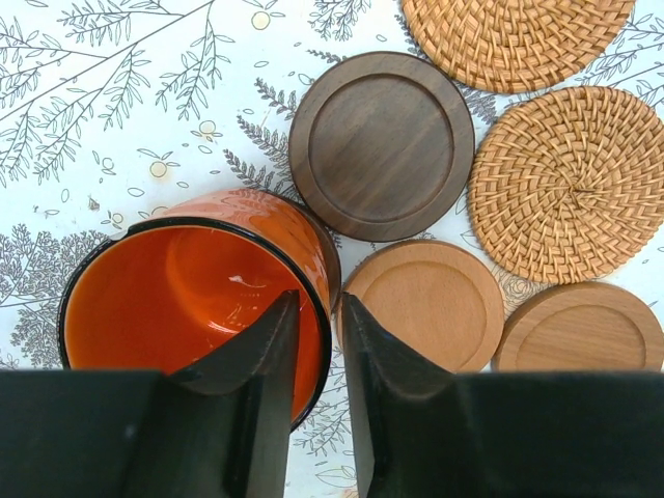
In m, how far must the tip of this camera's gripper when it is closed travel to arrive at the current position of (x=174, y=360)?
0.07

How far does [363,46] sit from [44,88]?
0.521 ft

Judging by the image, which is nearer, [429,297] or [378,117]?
[378,117]

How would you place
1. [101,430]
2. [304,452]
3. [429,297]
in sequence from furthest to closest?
[304,452], [429,297], [101,430]

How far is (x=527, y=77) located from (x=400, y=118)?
6.1cm

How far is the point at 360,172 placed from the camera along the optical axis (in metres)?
0.20

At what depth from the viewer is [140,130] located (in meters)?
0.20

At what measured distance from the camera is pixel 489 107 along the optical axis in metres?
0.20

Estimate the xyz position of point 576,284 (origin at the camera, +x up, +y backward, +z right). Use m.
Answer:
(-0.017, -0.213, 0.133)

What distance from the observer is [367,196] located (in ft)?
0.67

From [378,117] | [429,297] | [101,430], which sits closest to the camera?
[101,430]

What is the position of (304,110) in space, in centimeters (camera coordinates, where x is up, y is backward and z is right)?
(6.8, -19.4, -0.9)

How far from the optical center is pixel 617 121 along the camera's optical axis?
0.19 meters

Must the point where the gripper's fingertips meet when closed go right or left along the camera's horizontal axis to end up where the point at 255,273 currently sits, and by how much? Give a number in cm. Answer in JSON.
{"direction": "left", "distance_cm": 3.3}

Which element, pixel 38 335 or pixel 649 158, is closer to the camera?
pixel 649 158

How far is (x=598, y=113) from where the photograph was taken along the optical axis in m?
0.19

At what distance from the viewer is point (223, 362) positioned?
0.268 ft

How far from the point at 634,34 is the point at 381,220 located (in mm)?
143

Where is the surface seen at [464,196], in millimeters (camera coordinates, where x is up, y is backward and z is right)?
(29, -207, 71)

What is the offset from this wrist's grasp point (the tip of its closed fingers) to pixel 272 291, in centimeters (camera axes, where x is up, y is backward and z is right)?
(-0.2, -5.9, -2.5)

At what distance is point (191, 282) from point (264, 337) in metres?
0.11

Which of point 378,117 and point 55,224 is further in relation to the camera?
point 55,224

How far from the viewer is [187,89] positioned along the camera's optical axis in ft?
0.65

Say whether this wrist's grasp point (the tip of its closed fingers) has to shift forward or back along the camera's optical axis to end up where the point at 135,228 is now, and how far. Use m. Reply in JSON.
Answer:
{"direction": "back", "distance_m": 0.029}

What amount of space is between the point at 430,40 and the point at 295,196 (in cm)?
9.6

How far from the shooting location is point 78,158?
0.21 m

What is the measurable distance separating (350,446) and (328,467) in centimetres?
2.1
